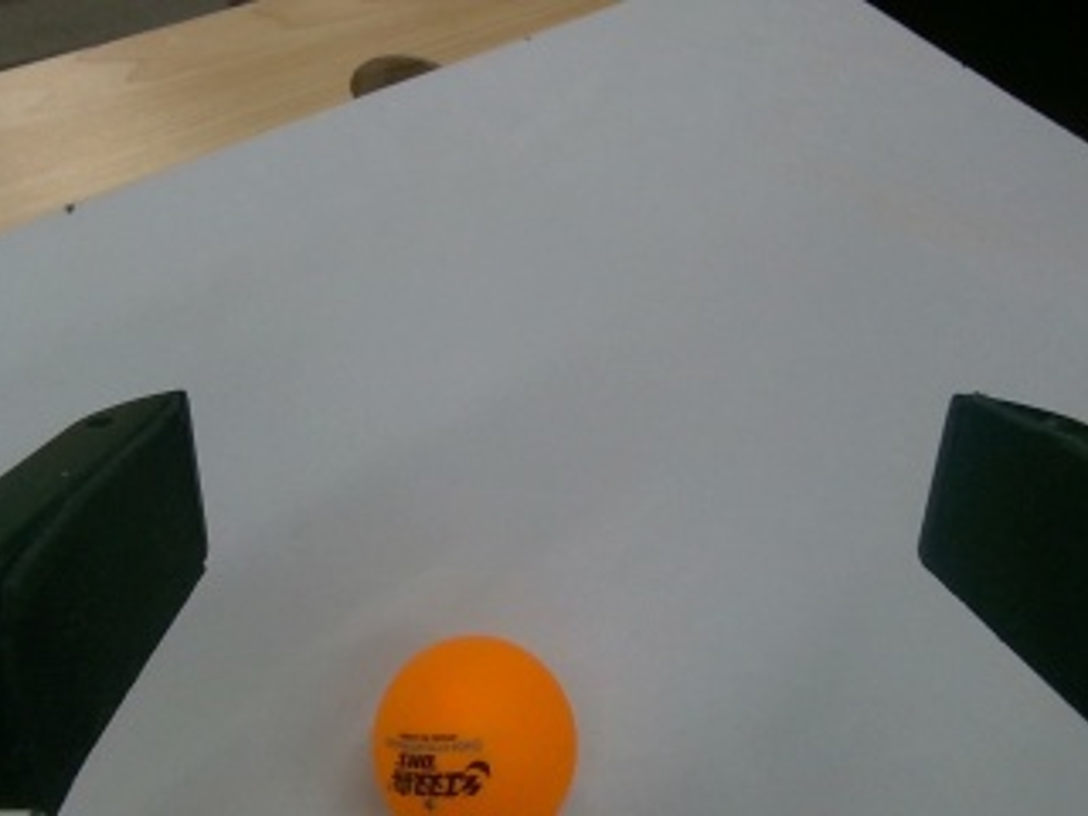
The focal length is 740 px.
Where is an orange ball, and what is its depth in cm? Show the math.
Position in the image: (474, 736)
Edge pixels: (375, 725), (572, 725)
Size in pixels = 572 - 375 = 197 px
Actual size ~ 3.7 cm
Depth = focal length * actual size / size in pixels = 740 * 3.7 / 197 = 13.9 cm
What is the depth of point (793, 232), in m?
0.278
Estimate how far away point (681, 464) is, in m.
0.213
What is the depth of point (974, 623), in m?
0.201
